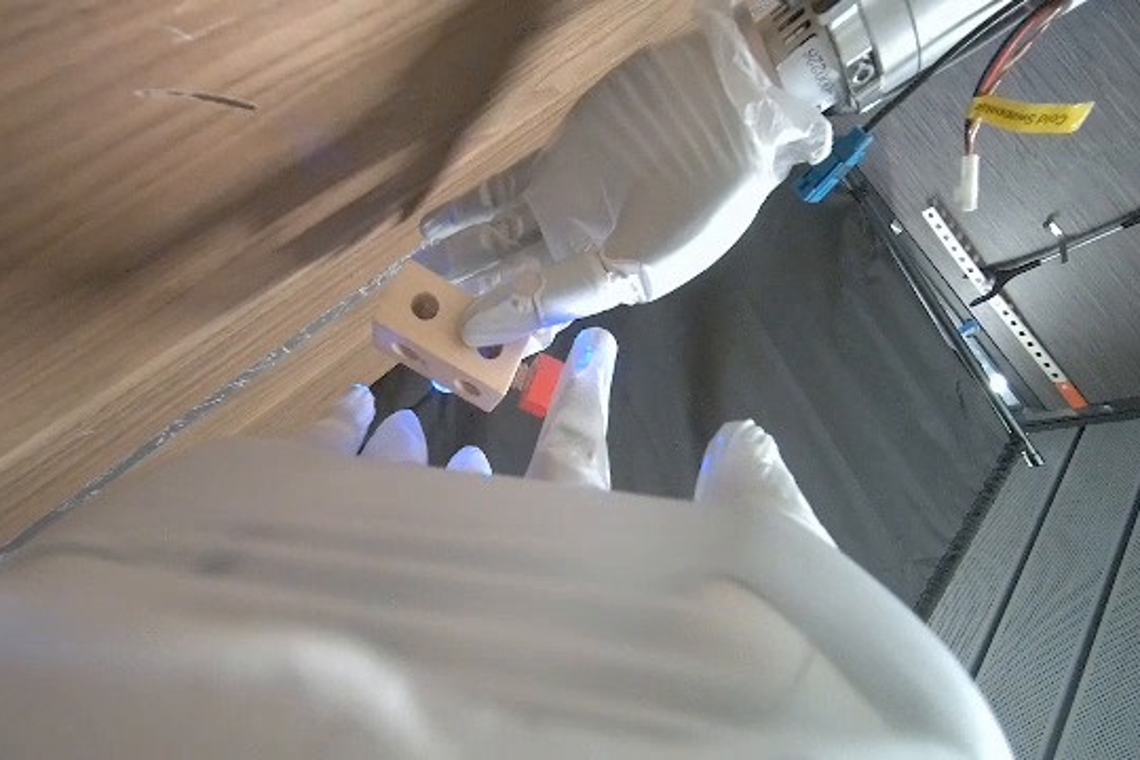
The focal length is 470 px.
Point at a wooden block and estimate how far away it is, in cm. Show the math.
Location: (416, 326)
Endpoints: (383, 298), (513, 373)
Span in pixels = sqrt((513 - 383)^2 + (373 - 298)^2) = 150 px
True span: about 5.8 cm
Distance from the camera = focal length * true span / span in pixels = 470 * 5.8 / 150 = 18.2 cm
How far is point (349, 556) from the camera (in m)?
0.062
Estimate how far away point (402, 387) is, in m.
0.593
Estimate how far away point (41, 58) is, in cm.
10.8
